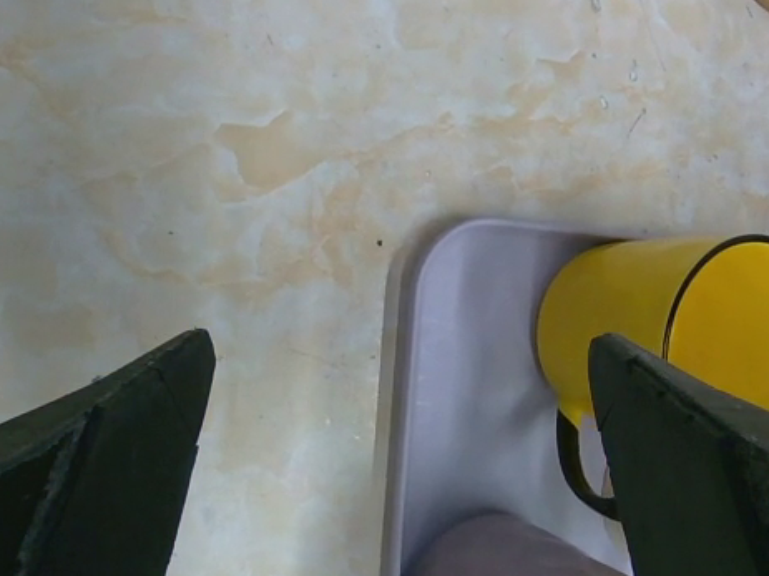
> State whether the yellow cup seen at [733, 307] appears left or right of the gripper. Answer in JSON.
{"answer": "right"}
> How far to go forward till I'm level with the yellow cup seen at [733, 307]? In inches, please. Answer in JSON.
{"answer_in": 3.1}
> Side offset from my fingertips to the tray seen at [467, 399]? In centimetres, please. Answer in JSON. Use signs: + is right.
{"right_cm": 2.9}
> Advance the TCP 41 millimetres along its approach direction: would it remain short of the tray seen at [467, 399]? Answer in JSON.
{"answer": true}
